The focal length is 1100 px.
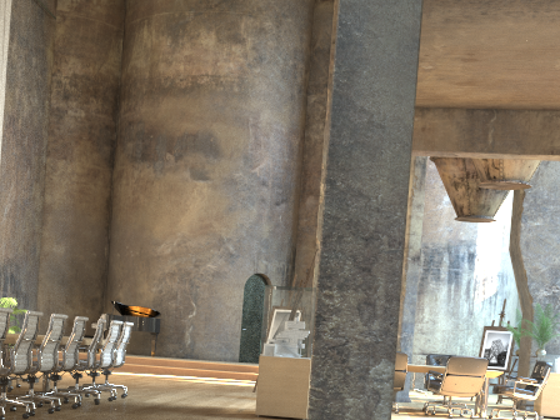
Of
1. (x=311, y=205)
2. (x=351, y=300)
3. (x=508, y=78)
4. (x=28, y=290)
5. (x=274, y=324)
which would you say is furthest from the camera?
(x=274, y=324)

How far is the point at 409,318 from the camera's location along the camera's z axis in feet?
64.7

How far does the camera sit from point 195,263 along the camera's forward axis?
90.1 feet

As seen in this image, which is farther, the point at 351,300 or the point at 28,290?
the point at 28,290

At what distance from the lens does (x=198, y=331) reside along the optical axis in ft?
89.5

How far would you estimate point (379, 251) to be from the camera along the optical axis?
6.06 m

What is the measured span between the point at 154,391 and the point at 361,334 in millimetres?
11077

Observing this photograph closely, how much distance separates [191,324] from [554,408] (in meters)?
11.6

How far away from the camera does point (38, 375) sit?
19.2m

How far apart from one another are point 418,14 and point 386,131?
639mm

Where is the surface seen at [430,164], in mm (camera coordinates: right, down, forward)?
(3543, -1028, 27330)

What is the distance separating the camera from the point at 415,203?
19.9m

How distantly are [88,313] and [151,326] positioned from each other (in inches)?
134

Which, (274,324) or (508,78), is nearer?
(508,78)

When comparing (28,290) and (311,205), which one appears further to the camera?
(311,205)

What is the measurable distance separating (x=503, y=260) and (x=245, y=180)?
6587 mm

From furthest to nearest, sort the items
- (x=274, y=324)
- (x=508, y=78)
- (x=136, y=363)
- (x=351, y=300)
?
(x=274, y=324), (x=136, y=363), (x=508, y=78), (x=351, y=300)

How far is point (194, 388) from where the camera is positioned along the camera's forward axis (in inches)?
744

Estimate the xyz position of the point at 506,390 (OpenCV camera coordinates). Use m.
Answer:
(3.27, 2.63, 16.22)

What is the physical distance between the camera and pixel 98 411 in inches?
456

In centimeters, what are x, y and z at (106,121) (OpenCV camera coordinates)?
(-462, -235, 2957)

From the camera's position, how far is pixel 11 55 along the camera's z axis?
2537 centimetres

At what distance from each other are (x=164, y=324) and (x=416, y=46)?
21809 mm
